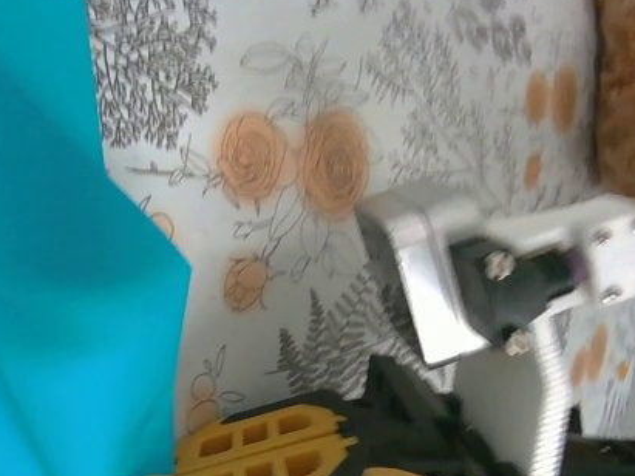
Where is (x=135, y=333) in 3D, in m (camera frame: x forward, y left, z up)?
(0.154, 0.048, -0.025)

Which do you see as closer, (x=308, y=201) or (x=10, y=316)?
(x=10, y=316)

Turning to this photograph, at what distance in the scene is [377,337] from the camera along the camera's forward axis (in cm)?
25.6

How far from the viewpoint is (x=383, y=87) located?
23.9 centimetres

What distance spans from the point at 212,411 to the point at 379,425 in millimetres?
55

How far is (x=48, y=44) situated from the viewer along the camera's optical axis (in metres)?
0.137

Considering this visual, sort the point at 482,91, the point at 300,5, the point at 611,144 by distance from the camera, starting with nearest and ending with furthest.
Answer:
the point at 300,5 < the point at 482,91 < the point at 611,144

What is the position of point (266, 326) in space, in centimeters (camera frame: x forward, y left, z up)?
(20.3, 1.7, -3.0)

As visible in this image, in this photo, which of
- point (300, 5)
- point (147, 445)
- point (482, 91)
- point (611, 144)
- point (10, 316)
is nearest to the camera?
point (10, 316)

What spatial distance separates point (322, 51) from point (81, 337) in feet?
0.409

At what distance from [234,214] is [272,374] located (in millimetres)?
60

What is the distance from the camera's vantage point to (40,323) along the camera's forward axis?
137 mm

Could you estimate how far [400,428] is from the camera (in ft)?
0.547

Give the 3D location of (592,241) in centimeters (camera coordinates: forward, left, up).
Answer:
(13.5, -5.8, -0.1)

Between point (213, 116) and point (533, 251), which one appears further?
point (213, 116)

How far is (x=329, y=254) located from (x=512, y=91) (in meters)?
0.157

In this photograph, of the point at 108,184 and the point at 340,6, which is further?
the point at 340,6

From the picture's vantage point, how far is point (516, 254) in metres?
0.136

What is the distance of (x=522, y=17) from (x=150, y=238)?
0.246 m

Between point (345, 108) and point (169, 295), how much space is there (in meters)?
0.100

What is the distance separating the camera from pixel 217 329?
0.612 feet

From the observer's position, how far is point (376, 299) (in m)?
0.252

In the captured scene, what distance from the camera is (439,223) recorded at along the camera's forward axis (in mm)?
143
